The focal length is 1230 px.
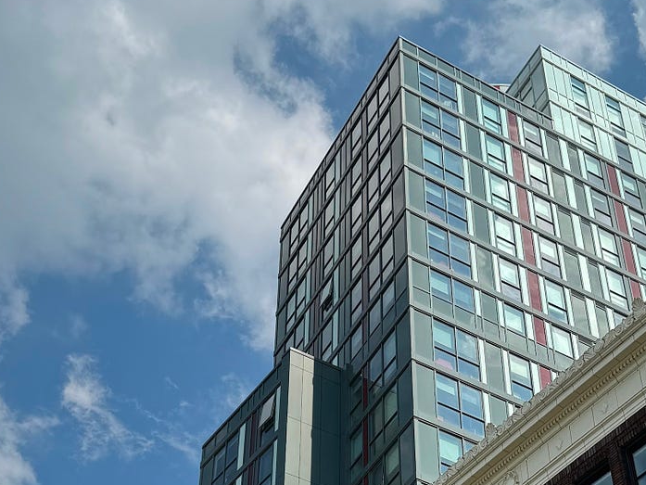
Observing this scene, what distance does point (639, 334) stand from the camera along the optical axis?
3592cm

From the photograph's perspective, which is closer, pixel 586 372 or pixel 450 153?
pixel 586 372

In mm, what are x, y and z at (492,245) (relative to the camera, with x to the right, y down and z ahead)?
(10411, 171, 75143)

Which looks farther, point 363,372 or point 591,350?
point 363,372

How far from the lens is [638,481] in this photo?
113 feet

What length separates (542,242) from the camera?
78.0m

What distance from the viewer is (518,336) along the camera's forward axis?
232ft

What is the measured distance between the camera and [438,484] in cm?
4193

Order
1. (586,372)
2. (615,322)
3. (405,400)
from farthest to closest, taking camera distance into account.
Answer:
(615,322)
(405,400)
(586,372)

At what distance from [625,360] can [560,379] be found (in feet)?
8.22

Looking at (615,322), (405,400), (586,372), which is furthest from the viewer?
(615,322)

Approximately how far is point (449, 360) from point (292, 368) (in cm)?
965

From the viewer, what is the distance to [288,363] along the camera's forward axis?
70774mm

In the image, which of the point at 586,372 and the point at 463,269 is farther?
the point at 463,269

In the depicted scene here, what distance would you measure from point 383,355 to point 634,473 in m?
34.2

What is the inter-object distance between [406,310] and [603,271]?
1827 cm

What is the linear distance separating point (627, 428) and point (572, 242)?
45.1m

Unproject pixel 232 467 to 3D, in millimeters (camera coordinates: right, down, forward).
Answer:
(-5303, 13179, 71988)

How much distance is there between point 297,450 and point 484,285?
14910mm

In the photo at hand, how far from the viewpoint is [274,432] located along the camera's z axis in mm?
68437

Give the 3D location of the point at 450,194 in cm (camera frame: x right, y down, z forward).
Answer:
(801, -301, 7664)

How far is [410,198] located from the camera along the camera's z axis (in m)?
74.1

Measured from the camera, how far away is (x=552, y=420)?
125 feet
